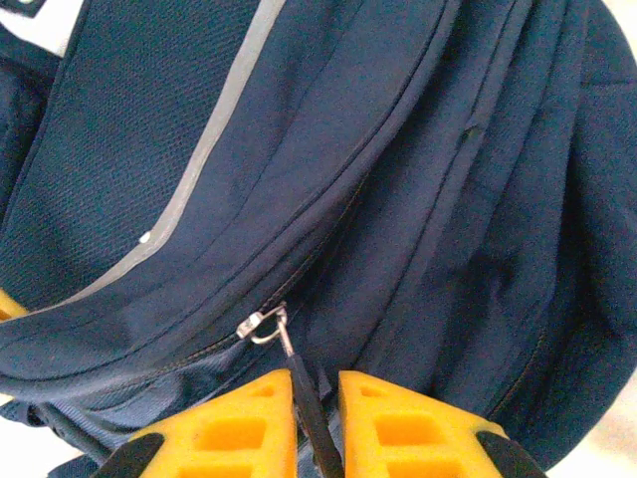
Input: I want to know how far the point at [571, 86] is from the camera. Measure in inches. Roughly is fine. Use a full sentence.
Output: From where the picture was taken, the point at [571, 86] is about 5 in away.
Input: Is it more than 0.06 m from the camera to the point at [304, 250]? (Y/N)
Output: Y.
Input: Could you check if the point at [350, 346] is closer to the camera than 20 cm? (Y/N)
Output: Y.
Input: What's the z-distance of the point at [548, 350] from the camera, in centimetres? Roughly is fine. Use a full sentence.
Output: The point at [548, 350] sits 14 cm from the camera.
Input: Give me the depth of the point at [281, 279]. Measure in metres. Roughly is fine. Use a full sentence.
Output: Measured from the camera, the point at [281, 279] is 0.11 m away.
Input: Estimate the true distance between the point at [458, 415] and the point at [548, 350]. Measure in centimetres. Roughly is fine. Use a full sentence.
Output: The vector from the point at [458, 415] to the point at [548, 350] has a length of 9 cm.
